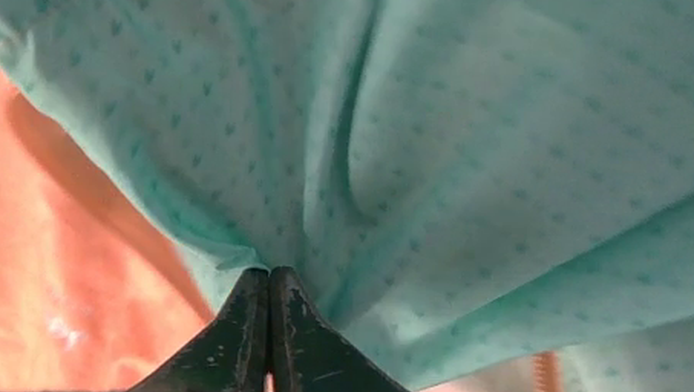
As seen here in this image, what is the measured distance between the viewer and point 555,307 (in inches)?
5.84

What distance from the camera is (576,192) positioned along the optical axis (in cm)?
14.4

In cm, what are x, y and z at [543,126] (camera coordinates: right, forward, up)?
(4.1, 14.6, 1.5)

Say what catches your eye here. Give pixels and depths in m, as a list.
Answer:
- orange zipper strip (540, 374): 0.167 m

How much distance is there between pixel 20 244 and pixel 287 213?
0.569ft

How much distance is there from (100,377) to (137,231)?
7.9 centimetres

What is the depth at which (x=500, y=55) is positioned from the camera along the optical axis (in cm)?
14.9

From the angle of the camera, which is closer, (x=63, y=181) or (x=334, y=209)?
(x=334, y=209)

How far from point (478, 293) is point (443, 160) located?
31mm

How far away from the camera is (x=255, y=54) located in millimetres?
169

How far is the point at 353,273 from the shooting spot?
16.2cm

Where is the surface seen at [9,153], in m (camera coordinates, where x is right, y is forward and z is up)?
(-0.144, 0.267, 0.018)

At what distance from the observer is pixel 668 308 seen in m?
0.14

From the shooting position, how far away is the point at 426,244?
0.16 meters

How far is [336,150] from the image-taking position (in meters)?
0.17

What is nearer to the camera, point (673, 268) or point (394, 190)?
point (673, 268)

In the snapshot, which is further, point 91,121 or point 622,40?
point 91,121
